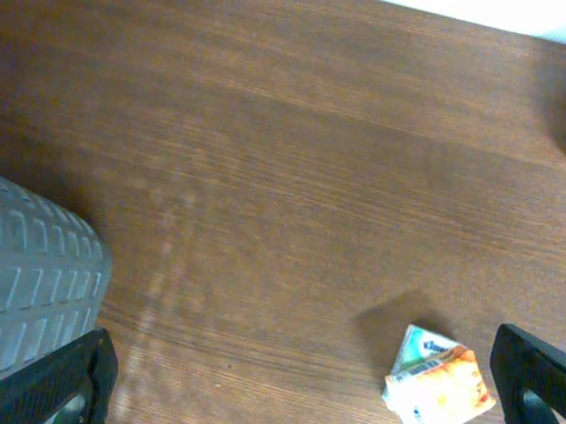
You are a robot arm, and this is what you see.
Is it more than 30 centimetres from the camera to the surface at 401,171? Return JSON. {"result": true}
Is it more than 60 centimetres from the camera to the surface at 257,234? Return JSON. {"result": false}
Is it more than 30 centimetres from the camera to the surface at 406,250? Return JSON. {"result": true}
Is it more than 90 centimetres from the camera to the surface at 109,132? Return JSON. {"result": false}
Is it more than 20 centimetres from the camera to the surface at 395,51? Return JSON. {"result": true}
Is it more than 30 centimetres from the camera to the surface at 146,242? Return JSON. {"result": true}
